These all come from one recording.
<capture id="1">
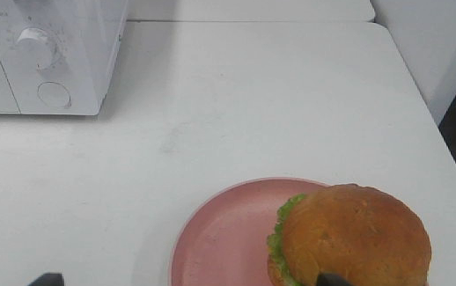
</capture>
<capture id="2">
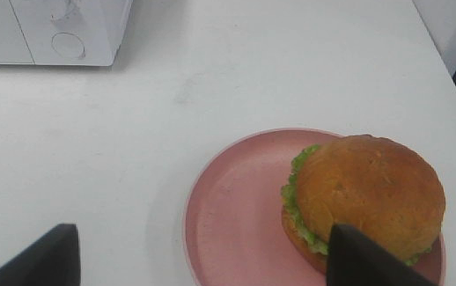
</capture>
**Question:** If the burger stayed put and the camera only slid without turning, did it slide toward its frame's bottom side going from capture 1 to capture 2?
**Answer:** yes

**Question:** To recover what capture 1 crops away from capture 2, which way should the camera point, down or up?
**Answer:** down

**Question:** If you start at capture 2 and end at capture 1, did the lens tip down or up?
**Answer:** up

